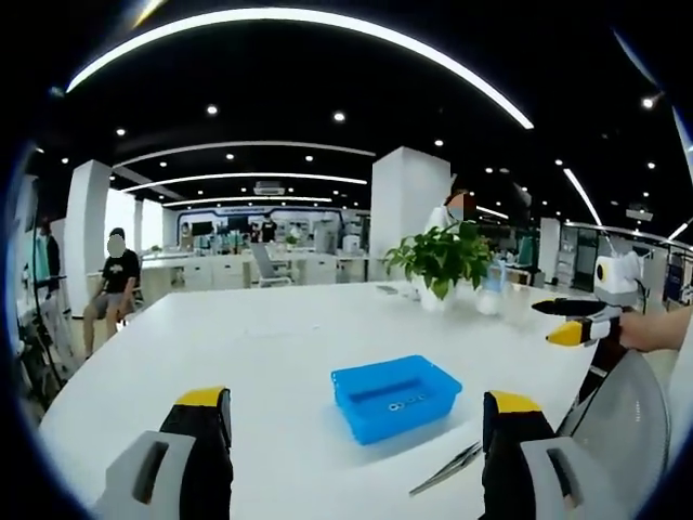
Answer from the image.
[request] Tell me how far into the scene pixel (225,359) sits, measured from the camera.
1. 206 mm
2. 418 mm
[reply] 2
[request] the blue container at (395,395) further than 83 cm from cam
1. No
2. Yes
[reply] 1
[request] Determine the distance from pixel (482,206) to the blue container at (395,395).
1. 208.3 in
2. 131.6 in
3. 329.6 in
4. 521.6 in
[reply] 1
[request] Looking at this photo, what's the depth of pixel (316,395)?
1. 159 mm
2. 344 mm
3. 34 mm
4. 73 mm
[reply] 2
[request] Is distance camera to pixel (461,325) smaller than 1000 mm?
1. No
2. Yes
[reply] 2
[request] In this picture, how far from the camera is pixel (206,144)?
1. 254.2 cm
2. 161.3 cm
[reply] 1
